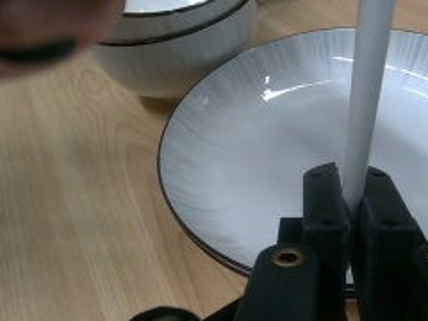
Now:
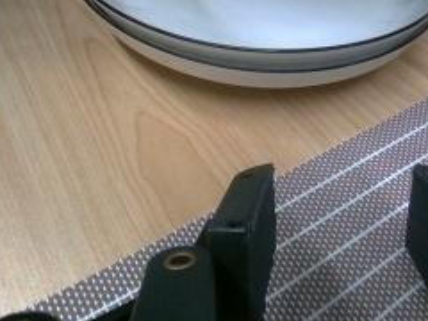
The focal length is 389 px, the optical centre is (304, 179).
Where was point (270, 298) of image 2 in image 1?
out of view
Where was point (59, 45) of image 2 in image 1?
[156, 244]
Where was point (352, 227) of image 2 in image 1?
out of view
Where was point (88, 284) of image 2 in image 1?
out of view
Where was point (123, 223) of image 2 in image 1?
out of view
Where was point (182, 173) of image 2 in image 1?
out of view
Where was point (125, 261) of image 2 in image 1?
out of view
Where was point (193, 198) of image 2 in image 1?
out of view
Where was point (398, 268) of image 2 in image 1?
out of view
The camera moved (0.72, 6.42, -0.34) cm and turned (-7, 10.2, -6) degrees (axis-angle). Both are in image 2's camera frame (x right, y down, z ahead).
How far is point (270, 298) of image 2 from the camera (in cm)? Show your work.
Match in image 1: out of view, so can't triangulate
Depth by eye ~ 12.5 cm
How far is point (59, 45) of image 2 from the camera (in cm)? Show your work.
Match in image 1: (156, 244)
Lens distortion: small
Without the rotation = (156, 244) rotated by (7, -10.2, 6) degrees = (68, 179)
Parallax in y = 179 - 45 = 134 px
Pixels from centre = 179 - 179 = 0 px
Depth = (focal length * move down - pixels from centre * move ahead) / parallax = (389 * 6.42 - 0 * (-0.34)) / 134 = (2497.38 - 0) / 134 = 2497.38 / 134 = 18.6 cm
